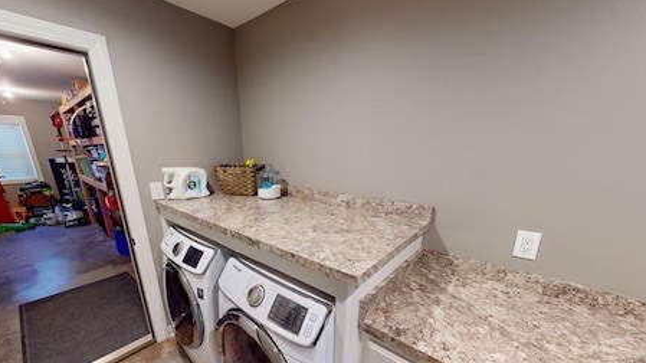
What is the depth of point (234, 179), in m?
1.828
